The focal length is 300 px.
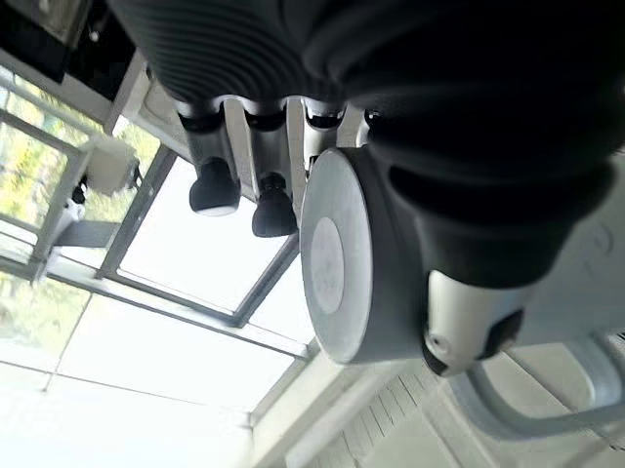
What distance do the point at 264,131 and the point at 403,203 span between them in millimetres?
79

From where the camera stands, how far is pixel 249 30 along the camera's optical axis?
0.064 meters

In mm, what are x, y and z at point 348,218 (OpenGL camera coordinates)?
(9, 11, -92)

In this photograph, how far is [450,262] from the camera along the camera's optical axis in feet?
0.216

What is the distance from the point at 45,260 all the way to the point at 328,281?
1761 millimetres

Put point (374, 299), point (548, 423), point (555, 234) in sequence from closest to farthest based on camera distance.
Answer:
point (555, 234) → point (374, 299) → point (548, 423)

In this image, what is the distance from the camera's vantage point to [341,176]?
9.3 cm

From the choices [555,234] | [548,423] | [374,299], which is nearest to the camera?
[555,234]

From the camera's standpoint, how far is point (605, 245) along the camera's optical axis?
0.087m

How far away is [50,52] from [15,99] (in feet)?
2.604

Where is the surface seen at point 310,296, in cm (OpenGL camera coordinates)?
(-0.4, -1.8, -12.8)

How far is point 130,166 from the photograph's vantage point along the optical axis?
1.438 meters

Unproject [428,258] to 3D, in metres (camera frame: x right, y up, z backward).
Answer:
(0.026, -0.001, -0.072)

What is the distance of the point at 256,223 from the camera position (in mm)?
139

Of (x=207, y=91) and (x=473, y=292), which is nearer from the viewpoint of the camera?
(x=473, y=292)

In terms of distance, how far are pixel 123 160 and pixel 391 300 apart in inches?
64.82

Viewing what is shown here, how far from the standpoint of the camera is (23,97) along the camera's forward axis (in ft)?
4.485

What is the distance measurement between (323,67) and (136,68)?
4.655 ft

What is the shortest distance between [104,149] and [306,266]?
160.0 centimetres

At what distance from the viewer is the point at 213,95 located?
9.0cm

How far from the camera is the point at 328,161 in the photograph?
0.099 metres

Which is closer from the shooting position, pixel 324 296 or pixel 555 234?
pixel 555 234

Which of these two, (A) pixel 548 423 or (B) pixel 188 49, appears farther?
(A) pixel 548 423
